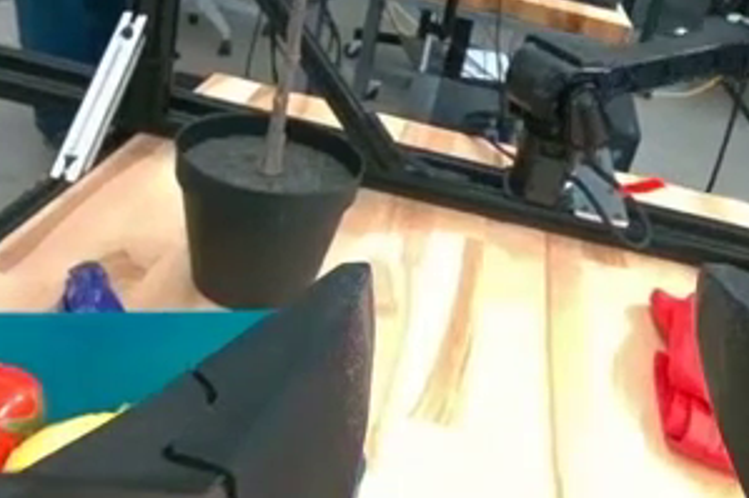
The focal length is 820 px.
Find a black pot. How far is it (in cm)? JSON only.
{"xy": [264, 228], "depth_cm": 48.7}
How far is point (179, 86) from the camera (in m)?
0.82
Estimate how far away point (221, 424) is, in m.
0.06
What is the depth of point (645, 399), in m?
0.54
